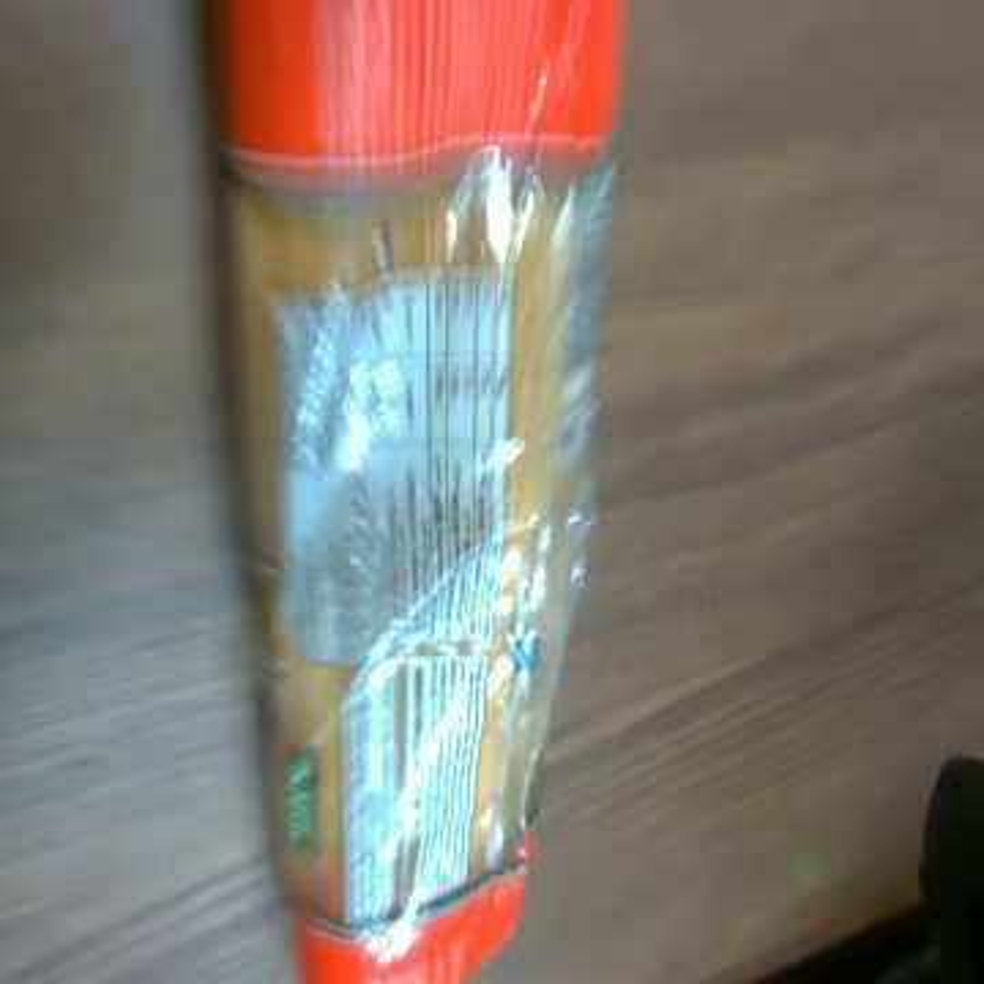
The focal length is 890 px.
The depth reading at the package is 15 centimetres.
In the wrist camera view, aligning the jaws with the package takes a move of 0 centimetres to the left and 6 centimetres up.
